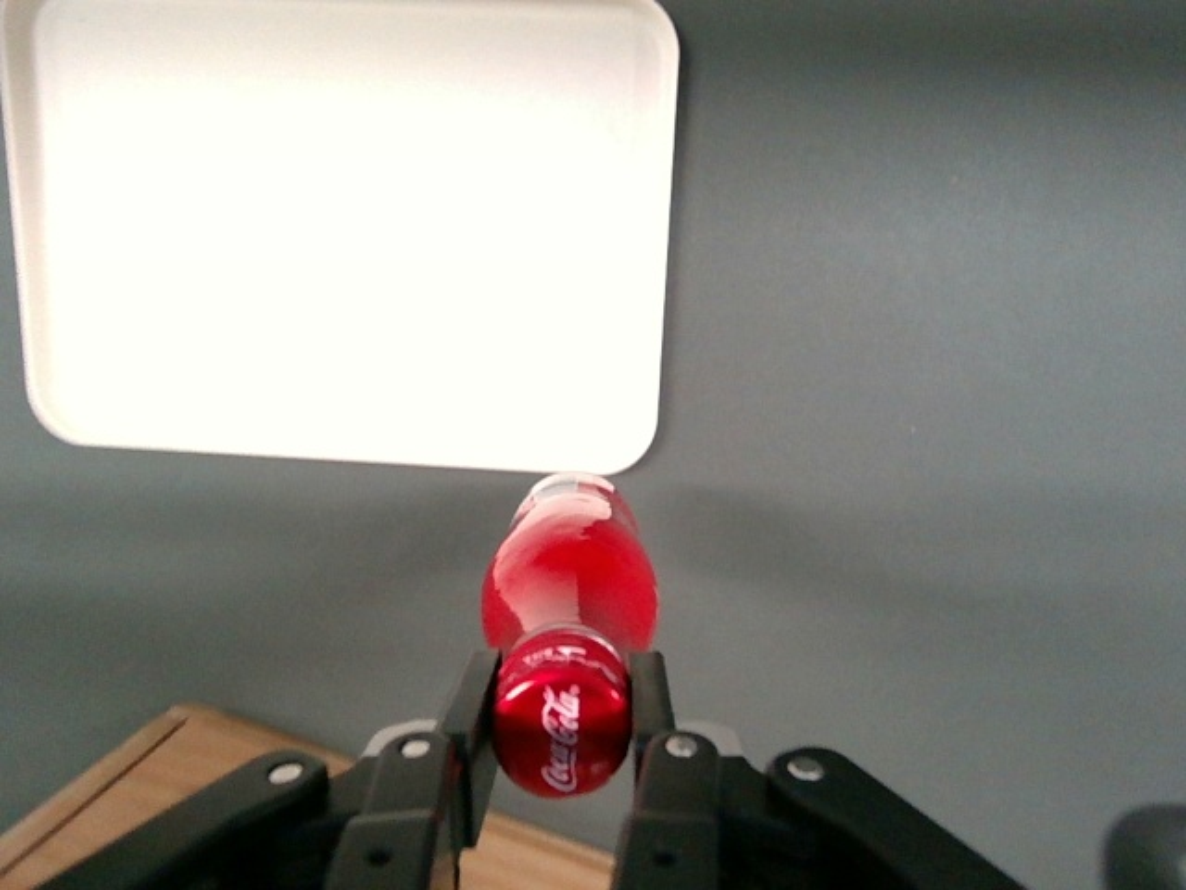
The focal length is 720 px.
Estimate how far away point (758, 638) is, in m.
0.447
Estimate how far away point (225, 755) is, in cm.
43.1
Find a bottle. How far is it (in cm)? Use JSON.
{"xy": [569, 597], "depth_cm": 16.0}
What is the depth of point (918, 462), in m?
0.426
